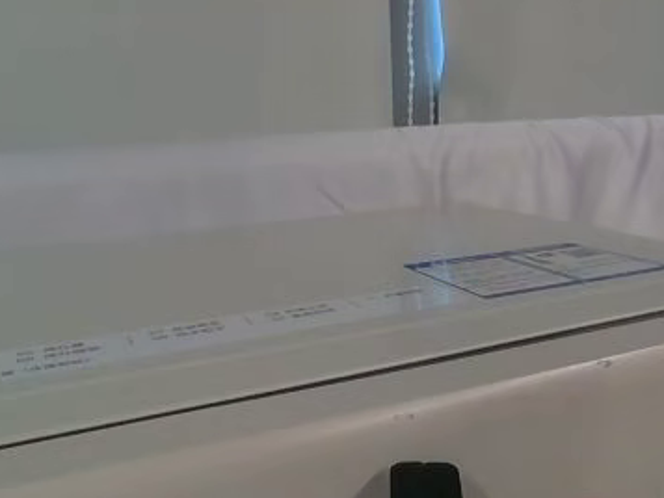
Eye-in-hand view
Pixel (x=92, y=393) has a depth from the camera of 19.2 centimeters.
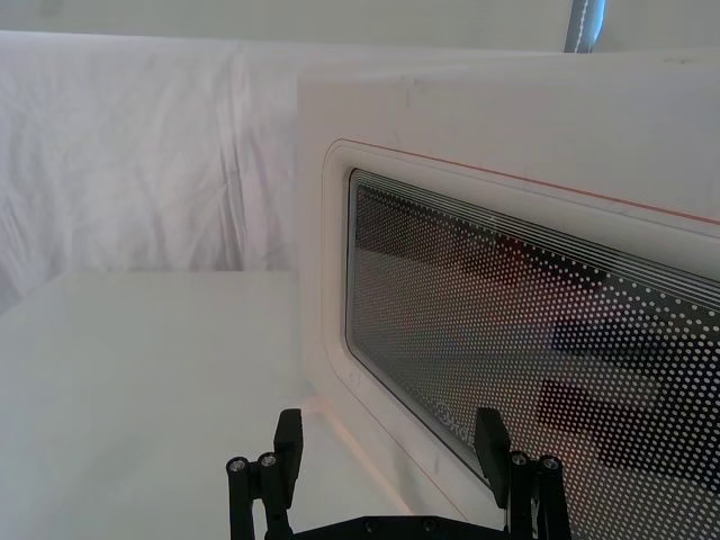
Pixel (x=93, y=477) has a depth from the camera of 30.3 centimeters.
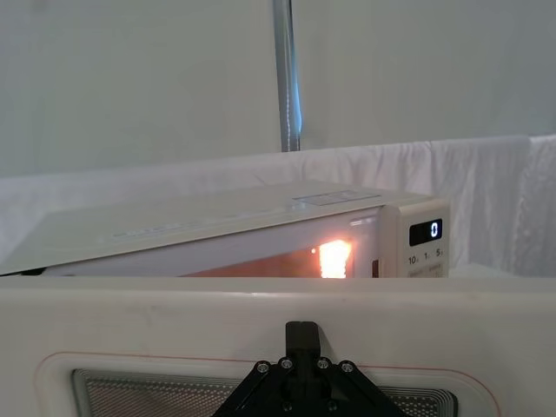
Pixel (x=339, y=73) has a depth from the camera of 97.5 centimeters.
